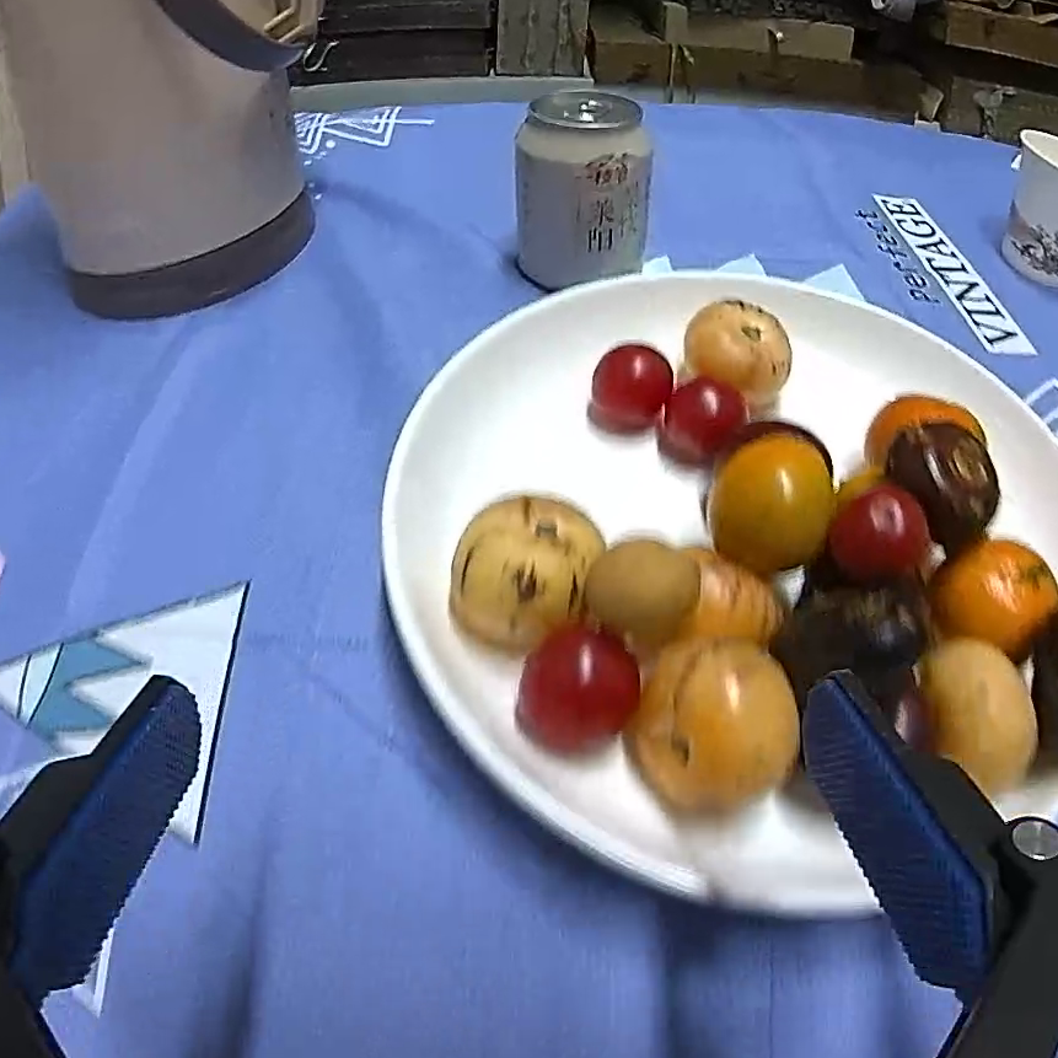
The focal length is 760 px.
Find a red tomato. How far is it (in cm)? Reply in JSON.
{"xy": [578, 682], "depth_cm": 18.1}
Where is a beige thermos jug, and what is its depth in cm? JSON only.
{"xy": [155, 16], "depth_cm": 26.4}
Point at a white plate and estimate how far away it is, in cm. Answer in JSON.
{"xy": [503, 422], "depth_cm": 27.4}
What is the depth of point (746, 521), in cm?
19.5
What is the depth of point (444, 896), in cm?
17.8
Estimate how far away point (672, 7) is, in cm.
109.9
